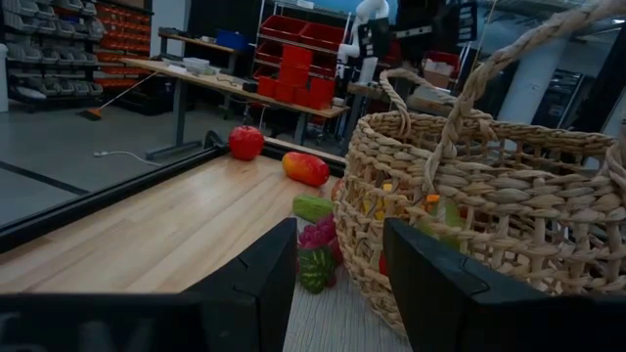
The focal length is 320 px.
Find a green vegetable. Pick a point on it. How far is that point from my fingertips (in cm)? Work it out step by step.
Where the fingertips would meet: pixel (344, 234), depth ≈ 11.0 cm
Green vegetable: pixel (316, 274), depth ≈ 35.9 cm
Forward = object depth - fingertip depth = 35.9 - 11.0 = 24.9 cm
Right of the fingertips ≈ -0.9 cm
Down from the fingertips ≈ 8.9 cm
Straight-line distance = √(forward² + right² + down²) = √(24.9² + (-0.9)² + 8.9²) = 26.5 cm
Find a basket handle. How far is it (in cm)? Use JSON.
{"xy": [496, 63], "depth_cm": 16.6}
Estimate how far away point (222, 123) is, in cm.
390.2
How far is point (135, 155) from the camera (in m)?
2.665
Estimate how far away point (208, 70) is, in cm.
269.1
